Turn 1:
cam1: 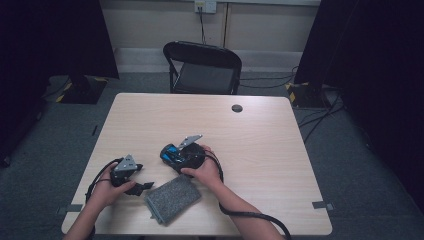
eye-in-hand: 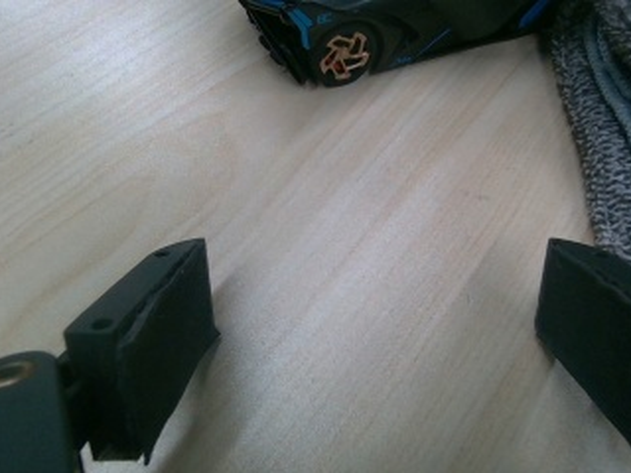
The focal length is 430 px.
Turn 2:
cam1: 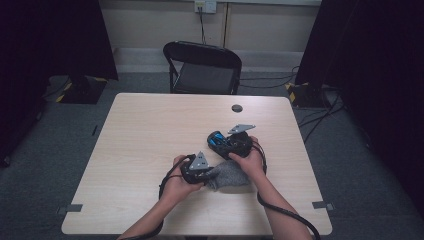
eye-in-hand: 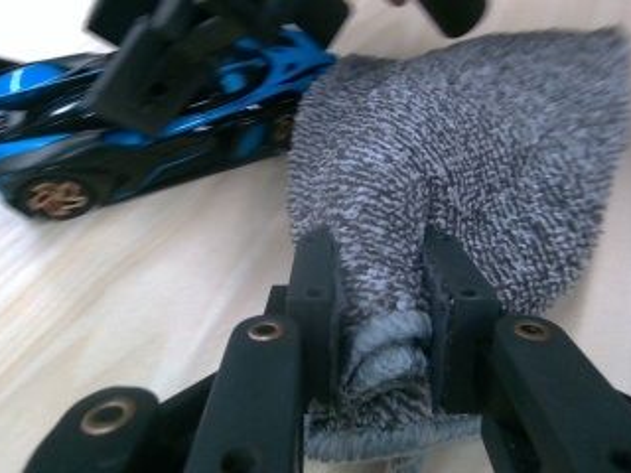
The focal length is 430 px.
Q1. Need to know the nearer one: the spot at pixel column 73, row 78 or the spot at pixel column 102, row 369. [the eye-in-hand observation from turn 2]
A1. spot at pixel column 102, row 369

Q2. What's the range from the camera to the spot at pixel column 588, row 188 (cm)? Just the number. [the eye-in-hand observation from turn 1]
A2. 11.6

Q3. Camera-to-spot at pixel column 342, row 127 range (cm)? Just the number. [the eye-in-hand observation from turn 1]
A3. 13.4

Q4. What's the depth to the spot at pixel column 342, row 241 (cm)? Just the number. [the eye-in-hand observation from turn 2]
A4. 9.5

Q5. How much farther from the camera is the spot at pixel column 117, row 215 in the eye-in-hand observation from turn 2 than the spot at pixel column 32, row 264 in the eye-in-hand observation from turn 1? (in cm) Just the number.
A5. 5.1

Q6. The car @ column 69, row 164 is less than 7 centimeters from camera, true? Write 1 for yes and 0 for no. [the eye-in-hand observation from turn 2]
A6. 0

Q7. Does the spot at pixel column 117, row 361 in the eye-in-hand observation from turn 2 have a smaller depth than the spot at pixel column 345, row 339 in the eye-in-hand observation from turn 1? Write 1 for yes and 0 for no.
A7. 0

